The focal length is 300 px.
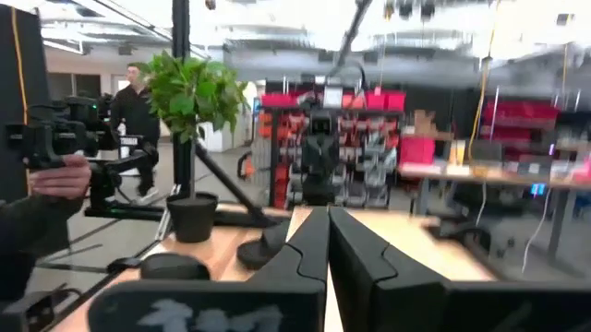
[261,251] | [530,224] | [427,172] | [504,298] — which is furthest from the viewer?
[530,224]

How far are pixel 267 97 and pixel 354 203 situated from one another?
1.046 metres

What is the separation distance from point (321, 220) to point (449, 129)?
426.4cm

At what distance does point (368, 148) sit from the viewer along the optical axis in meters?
2.016

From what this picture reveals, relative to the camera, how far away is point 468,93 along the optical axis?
3.801 m

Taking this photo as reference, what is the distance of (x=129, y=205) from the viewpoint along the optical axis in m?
0.805

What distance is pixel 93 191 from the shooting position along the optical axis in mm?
794

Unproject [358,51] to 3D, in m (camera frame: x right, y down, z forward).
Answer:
(0.820, -1.570, 4.008)

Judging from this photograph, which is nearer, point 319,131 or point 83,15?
point 319,131

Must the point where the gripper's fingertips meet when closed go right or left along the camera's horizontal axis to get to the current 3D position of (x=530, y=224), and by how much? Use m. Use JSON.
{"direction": "right", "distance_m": 2.292}

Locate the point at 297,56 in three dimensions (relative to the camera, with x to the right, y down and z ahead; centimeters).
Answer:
(-0.5, -152.1, 408.6)

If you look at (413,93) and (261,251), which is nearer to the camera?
(261,251)

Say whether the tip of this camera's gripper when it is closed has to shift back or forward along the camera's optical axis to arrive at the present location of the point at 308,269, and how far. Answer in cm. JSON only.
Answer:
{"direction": "back", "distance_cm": 4.8}

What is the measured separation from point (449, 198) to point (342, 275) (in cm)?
282.8

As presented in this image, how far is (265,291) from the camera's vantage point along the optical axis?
34 millimetres

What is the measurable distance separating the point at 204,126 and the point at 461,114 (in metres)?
3.955

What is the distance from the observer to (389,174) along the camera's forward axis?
2055 millimetres

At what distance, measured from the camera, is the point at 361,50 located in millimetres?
3996

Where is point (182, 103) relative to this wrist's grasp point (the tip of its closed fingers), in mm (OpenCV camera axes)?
(-229, -138, 451)

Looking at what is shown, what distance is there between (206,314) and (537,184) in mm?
2551

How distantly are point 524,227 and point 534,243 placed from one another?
6.78 inches

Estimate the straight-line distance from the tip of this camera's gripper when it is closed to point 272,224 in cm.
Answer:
65.3

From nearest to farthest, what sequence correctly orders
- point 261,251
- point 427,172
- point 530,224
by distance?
point 261,251, point 427,172, point 530,224

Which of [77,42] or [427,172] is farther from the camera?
[77,42]

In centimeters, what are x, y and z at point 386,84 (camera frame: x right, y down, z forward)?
(118.1, -110.8, 396.8)

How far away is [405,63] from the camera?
3.931 meters

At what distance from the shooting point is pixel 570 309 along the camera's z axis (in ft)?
0.113
